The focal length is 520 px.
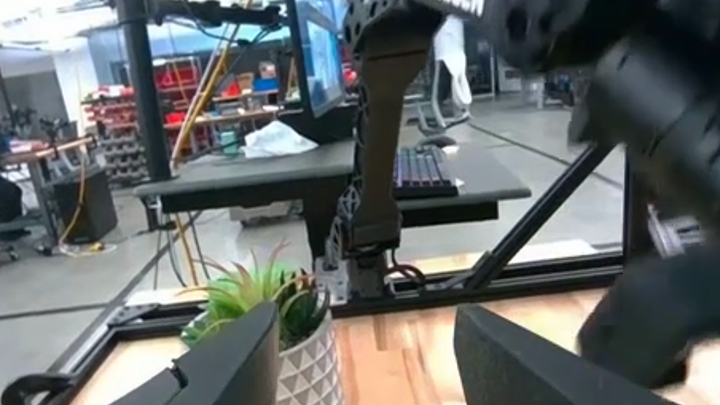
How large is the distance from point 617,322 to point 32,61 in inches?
208.30

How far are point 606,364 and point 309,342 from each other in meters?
0.268

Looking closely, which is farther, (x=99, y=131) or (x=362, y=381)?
(x=99, y=131)

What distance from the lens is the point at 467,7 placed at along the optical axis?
323 millimetres

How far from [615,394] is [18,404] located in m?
0.644

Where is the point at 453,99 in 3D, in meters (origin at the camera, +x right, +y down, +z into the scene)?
(0.693, -0.769, 4.013)

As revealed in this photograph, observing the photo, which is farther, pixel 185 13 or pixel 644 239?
pixel 185 13

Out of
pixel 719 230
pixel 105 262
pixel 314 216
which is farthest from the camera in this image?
pixel 105 262

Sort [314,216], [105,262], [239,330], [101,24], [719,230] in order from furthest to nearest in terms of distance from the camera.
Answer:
1. [101,24]
2. [105,262]
3. [314,216]
4. [719,230]
5. [239,330]

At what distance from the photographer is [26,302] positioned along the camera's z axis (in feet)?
10.118

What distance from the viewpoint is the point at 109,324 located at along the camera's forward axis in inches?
28.16

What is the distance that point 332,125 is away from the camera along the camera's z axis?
4.010 feet

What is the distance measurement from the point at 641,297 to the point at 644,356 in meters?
0.017

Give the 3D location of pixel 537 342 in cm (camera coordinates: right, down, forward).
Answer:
(2.9, 2.3, 8.6)

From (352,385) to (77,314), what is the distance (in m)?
2.852

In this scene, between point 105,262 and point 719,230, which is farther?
point 105,262

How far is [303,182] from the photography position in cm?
95.8

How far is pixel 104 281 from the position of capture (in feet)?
10.744

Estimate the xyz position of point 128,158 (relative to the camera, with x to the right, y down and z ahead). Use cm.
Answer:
(-203.6, -38.5, 441.0)

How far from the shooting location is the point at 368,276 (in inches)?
27.25

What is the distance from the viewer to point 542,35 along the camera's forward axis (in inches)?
9.94

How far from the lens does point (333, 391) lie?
1.412 ft

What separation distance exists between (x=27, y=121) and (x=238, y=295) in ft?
16.163
